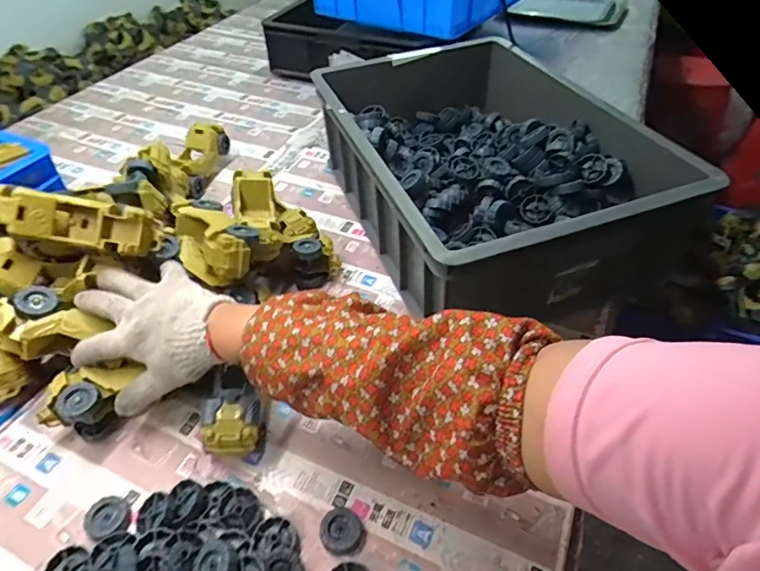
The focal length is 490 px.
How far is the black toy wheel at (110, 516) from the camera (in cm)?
45.7
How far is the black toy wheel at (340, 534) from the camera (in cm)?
44.7
